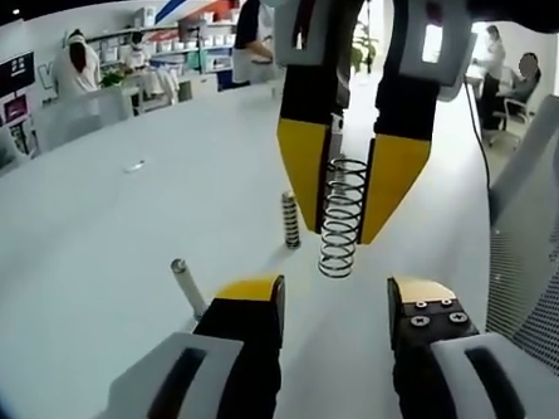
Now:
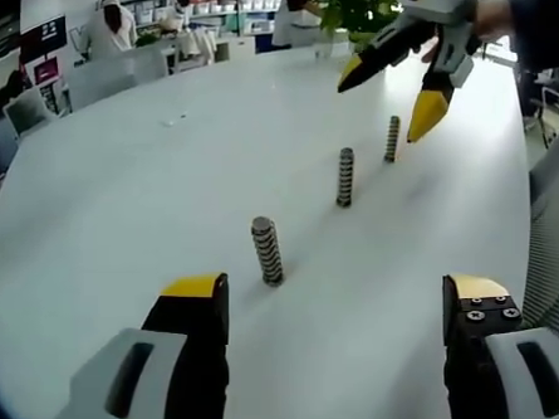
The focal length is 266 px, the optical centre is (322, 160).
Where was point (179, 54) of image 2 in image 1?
[142, 94]
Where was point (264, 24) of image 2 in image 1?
[225, 60]
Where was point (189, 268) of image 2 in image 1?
[155, 310]
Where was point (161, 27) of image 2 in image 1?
[125, 65]
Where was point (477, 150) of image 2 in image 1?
[435, 172]
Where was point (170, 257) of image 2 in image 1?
[137, 300]
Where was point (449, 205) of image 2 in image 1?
[404, 232]
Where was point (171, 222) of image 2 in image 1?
[137, 266]
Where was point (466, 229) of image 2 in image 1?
[423, 253]
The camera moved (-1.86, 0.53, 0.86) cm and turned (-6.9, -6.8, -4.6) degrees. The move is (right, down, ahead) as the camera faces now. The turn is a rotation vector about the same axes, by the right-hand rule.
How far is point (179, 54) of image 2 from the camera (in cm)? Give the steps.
In image 1: (142, 94)
Lens distortion: too large to triangulate
Depth by eye: about 212.3 cm
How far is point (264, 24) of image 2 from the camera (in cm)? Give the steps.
In image 1: (225, 60)
Lens distortion: too large to triangulate
Depth by eye: about 402.0 cm
